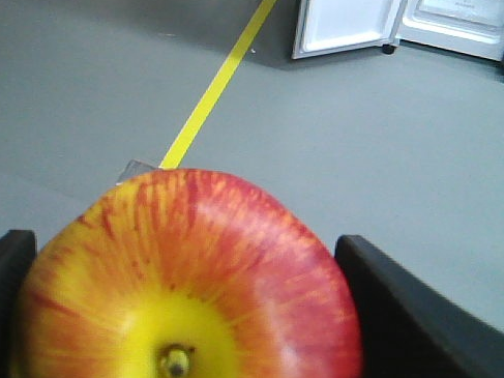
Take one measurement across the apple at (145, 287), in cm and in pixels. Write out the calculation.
True size ≈ 6.4 cm
Edge pixels: (22, 287), (347, 287)
Size in pixels = 347 − 22 = 325 px
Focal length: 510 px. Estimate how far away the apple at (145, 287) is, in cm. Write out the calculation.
Distance = focal length × true size ÷ size in pixels = 510 × 6.4 ÷ 325 = 10.0 cm
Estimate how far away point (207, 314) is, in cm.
9.6
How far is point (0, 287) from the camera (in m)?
0.098
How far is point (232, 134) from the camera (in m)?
1.661
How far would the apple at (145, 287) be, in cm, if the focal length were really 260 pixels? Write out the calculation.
Distance = focal length × true size ÷ size in pixels = 260 × 6.4 ÷ 325 = 5.1 cm
